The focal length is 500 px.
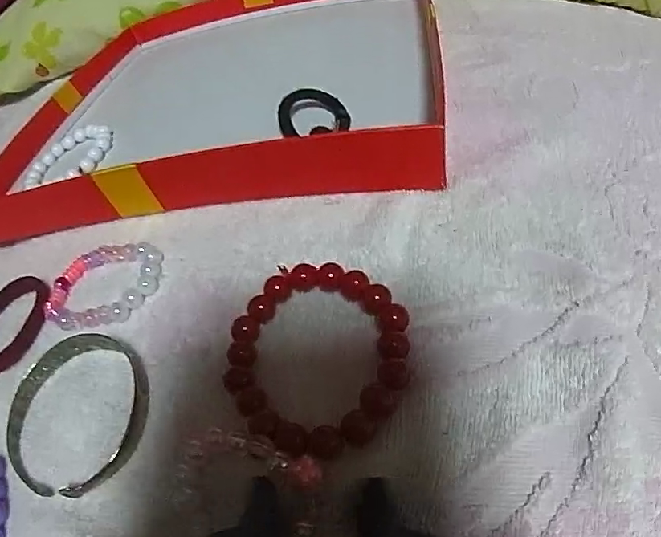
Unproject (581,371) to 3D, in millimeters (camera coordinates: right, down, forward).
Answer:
(75, 28, 132)

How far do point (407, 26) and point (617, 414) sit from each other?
0.285 m

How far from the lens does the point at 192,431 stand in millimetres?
142

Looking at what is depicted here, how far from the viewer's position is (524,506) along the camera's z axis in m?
0.110

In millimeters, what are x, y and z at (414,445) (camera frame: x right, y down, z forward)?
(23, 47, 126)

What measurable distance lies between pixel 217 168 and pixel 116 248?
0.058m

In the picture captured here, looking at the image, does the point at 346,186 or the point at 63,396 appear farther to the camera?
the point at 346,186

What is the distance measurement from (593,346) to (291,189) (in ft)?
0.426

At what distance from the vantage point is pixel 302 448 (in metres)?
0.131

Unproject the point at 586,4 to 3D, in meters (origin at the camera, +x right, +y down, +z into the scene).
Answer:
(0.224, -0.246, 0.352)

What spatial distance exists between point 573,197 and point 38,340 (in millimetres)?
233

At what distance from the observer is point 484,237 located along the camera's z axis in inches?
6.88

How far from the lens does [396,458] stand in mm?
125

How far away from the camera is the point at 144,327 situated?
0.575 feet

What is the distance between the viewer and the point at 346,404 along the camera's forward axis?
138 mm

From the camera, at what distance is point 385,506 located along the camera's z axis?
3.88 inches

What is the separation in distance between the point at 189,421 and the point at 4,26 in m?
0.631

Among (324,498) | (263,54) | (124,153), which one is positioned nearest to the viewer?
(324,498)

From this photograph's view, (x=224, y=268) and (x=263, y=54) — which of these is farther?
(x=263, y=54)

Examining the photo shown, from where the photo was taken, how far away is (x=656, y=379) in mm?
126

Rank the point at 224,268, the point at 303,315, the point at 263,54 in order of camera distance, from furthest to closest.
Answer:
the point at 263,54
the point at 224,268
the point at 303,315

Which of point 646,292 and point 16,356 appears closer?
point 646,292

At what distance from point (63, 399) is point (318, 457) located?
10.3cm
